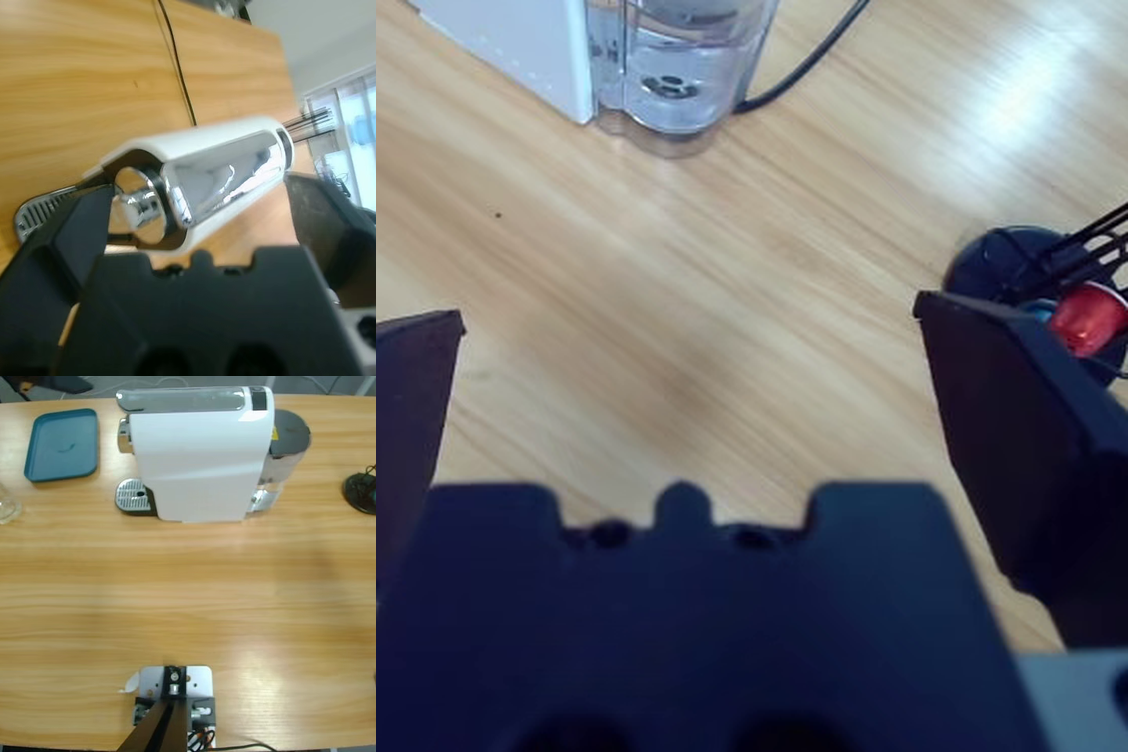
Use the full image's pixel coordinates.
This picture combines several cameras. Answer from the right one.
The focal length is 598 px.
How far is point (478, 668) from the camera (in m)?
0.044
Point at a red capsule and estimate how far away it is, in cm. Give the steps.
Location: (1086, 319)
Endpoints: (1068, 292), (1110, 341)
Apparent size = √((1110 - 1068)² + (341 - 292)²) = 65 px
Physical size ≈ 2.9 cm
Distance from the camera = focal length · physical size / apparent size = 598 · 2.9 / 65 = 26.7 cm
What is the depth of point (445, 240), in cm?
33.2
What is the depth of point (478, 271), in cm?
32.9
